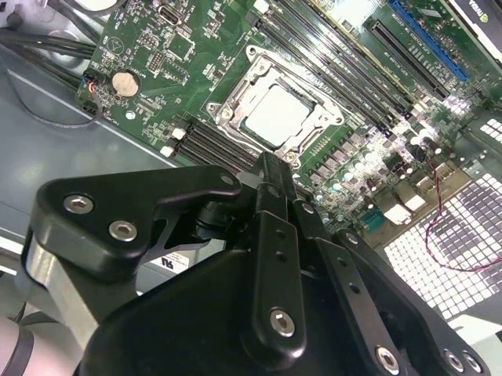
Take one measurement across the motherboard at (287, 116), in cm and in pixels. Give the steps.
Real span ≈ 32.6 cm
Edges: (105, 116), (475, 116)
Span in the image = 475 - 105 = 370 px
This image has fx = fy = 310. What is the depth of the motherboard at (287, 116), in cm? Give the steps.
Distance from the camera = focal length · real span / span in the image = 310 · 32.6 / 370 = 27.3 cm
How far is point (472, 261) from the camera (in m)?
0.24
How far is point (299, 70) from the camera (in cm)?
24.6
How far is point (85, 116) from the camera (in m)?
0.26
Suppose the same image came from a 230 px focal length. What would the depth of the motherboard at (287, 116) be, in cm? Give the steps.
Distance from the camera = focal length · real span / span in the image = 230 · 32.6 / 370 = 20.3 cm
